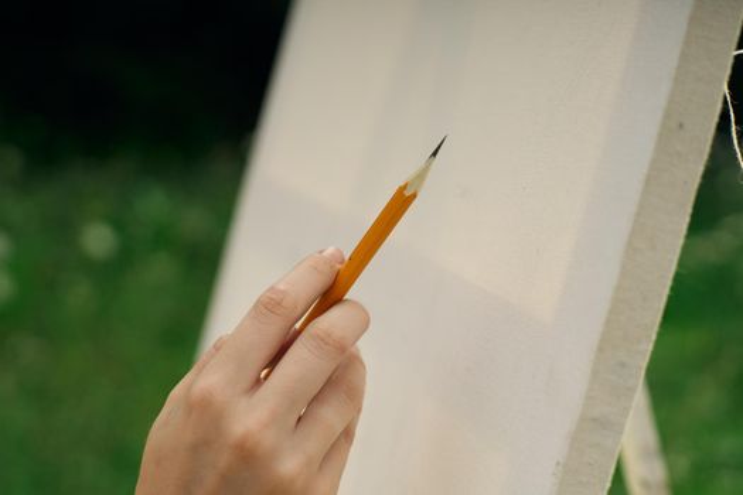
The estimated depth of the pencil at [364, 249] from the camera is fifty-seven centimetres.
